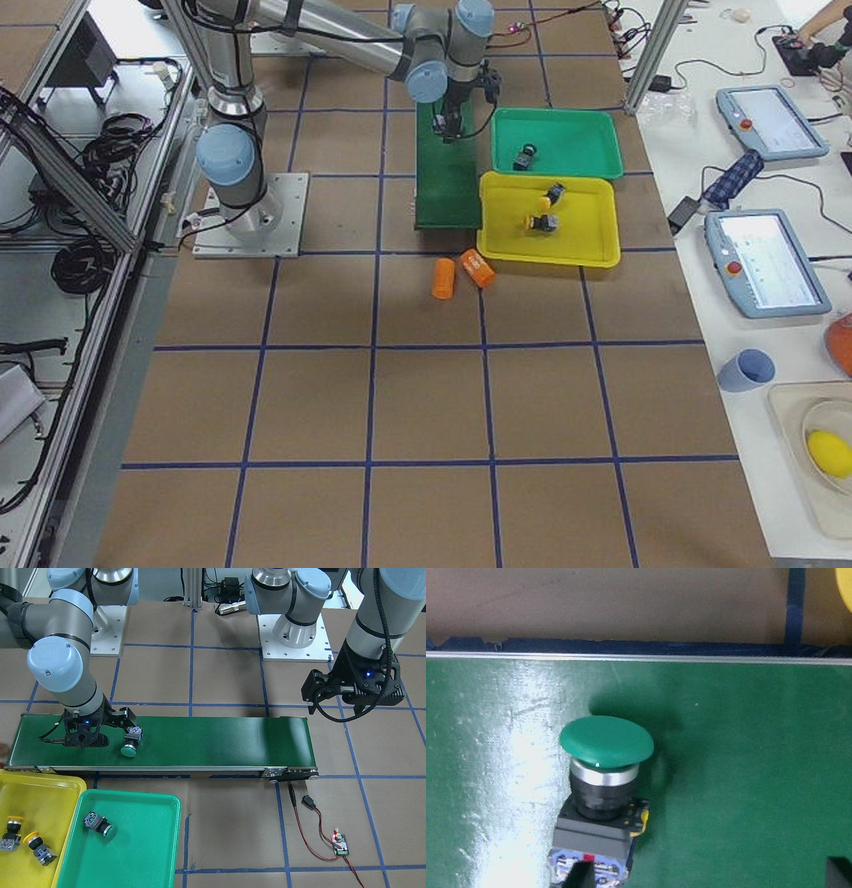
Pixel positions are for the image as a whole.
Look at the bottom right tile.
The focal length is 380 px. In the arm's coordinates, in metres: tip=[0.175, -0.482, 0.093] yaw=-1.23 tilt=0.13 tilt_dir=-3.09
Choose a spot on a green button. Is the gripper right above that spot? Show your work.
Green button: at (606, 779)
Where the gripper would land: (705, 832)
Offset right in the picture ≈ -0.042 m
Offset up in the picture ≈ 0.038 m
Picture right, in the arm's axes = (cos(yaw), sin(yaw)) = (cos(-1.23), sin(-1.23)) = (0.334, -0.942)
Picture up, in the arm's axes = (-sin(yaw), cos(yaw)) = (0.942, 0.334)
Move = offset right × picture right + offset up × picture up = -0.042 × (0.334, -0.942) + 0.038 × (0.942, 0.334) = (0.022, 0.052) m
New position = tip + move = (0.175, -0.482) + (0.022, 0.052) = (0.197, -0.430) m
Length of the move = √(0.022² + 0.052²) = 0.056 m
Lined up (within 0.02 m)? 0.056 ≥ 0.02, so no
